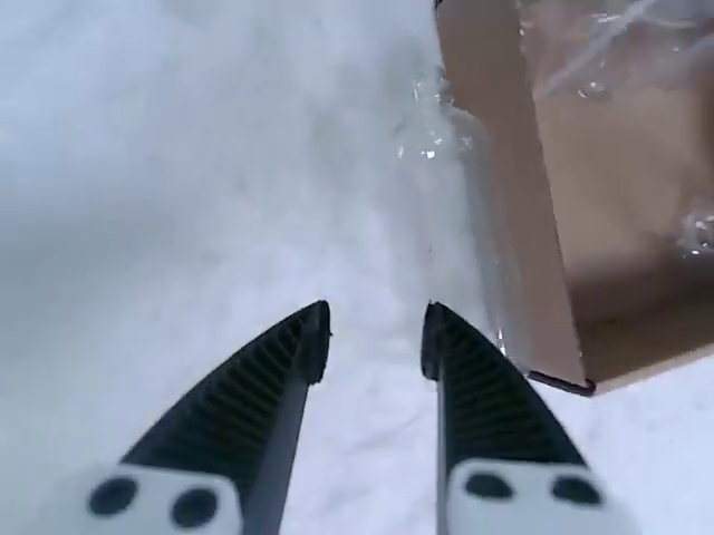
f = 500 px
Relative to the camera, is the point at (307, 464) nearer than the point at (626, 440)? yes
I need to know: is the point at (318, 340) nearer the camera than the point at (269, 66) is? yes
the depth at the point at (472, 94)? Estimated at 216 millimetres.
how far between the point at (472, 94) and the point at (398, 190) They're about 51 millimetres apart.
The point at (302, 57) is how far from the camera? Depth: 216 millimetres.
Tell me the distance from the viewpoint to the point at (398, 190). I'd say 224 millimetres.
